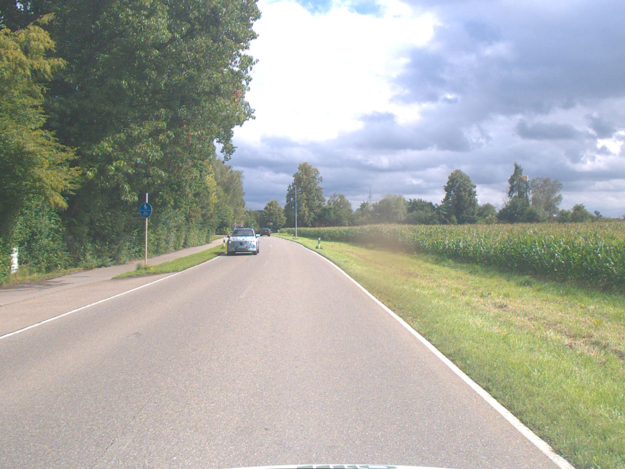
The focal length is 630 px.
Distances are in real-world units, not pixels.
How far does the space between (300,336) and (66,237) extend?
22.3m

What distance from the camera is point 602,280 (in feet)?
57.8

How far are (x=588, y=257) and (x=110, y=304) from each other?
13933 millimetres

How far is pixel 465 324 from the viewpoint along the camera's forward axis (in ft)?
34.2

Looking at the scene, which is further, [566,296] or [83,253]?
[83,253]

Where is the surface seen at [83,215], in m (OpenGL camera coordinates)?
(-10.80, 0.87, -29.70)

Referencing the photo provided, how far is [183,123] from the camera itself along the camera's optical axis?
30716 mm

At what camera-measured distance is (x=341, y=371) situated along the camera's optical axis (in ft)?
22.4

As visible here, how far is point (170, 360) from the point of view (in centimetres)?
745

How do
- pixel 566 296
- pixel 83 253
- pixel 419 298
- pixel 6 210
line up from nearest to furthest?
pixel 419 298 → pixel 566 296 → pixel 6 210 → pixel 83 253

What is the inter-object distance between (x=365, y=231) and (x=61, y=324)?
191 ft

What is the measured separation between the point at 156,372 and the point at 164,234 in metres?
42.2

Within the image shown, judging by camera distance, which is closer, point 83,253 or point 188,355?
point 188,355

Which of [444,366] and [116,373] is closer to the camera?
[116,373]

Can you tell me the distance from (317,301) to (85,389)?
27.1ft

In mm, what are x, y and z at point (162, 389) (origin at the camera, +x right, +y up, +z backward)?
(-1444, -1422, -6091)

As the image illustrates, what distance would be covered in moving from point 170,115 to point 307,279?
13412 mm

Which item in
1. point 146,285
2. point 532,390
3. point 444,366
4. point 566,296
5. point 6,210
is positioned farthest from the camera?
point 6,210

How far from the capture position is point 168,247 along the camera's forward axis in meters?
51.0

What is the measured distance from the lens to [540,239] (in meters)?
22.9

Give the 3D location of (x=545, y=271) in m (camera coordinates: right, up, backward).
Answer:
(8.35, -1.25, -22.62)

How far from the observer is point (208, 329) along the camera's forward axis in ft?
32.0

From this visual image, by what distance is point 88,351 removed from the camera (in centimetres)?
806
